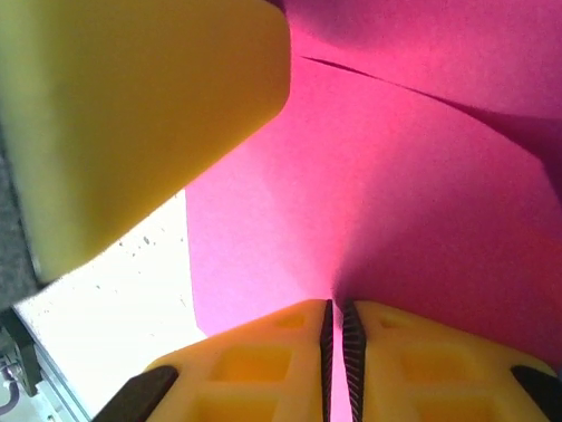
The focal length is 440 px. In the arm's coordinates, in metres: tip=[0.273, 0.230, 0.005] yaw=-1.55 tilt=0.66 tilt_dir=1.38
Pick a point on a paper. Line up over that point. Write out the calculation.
Paper: pixel (424, 210)
Going straight down, the gripper lands at: (342, 320)
Error right in the image ≈ 0.018 m
Error up in the image ≈ 0.031 m
Image right, in the arm's axes = (cos(yaw), sin(yaw)) = (cos(-1.55), sin(-1.55)) = (0.021, -1.000)
Image up, in the arm's axes = (-sin(yaw), cos(yaw)) = (1.000, 0.021)
Move = error right × image right + error up × image up = 0.018 × (0.021, -1.000) + 0.031 × (1.000, 0.021) = (0.031, -0.017) m
Goal = tip + move = (0.273, 0.230) + (0.031, -0.017) = (0.304, 0.213) m
Length of the move = √(0.031² + (-0.017)²) = 0.035 m
Lined up already (within 0.02 m)? 0.035 ≥ 0.02, so no
